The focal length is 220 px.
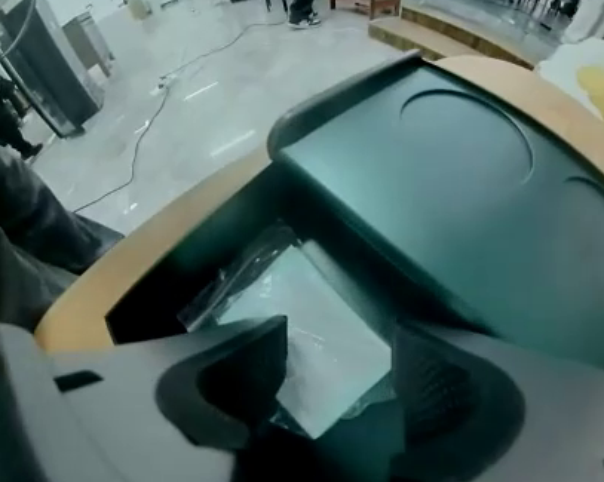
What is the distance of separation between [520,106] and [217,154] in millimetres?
973

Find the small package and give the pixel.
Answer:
(312,312)

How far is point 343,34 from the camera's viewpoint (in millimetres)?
1214

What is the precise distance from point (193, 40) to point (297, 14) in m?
1.015

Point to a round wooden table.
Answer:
[150, 235]

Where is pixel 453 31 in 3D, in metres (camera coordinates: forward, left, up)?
(0.870, -0.944, 1.351)

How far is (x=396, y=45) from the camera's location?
104.0cm

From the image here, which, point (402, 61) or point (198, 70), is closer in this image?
point (402, 61)

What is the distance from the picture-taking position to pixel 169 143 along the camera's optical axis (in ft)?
3.184

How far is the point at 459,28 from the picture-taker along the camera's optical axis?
0.827 m

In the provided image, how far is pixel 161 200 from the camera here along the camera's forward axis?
2.774 ft

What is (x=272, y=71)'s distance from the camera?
1.089m

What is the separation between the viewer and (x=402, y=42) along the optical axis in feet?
3.256

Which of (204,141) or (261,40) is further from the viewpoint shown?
(261,40)

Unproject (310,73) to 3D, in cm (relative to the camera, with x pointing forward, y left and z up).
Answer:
(103.4, -2.1, 91.4)

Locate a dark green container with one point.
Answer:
(493, 192)

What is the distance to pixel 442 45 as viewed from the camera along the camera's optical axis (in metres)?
0.882

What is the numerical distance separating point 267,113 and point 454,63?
87.3cm

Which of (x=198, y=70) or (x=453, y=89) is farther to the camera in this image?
(x=198, y=70)

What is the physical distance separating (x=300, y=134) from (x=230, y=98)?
1.208 m
